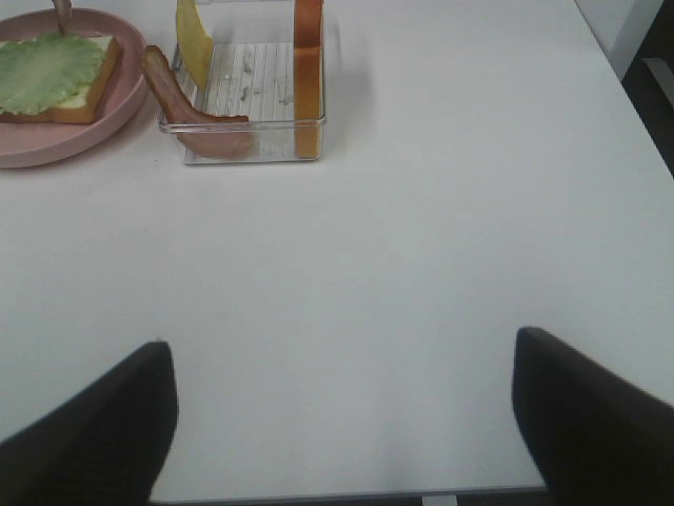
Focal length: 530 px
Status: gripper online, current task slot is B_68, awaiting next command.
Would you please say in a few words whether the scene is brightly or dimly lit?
Brightly lit

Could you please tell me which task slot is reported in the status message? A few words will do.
Task slot B_68

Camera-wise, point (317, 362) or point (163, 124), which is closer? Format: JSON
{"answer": "point (317, 362)"}

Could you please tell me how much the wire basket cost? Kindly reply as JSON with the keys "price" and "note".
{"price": null, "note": "The price can't be told from the photo."}

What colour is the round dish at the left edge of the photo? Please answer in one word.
Pink

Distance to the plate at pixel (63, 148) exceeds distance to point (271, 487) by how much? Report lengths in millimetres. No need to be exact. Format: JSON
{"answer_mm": 132}

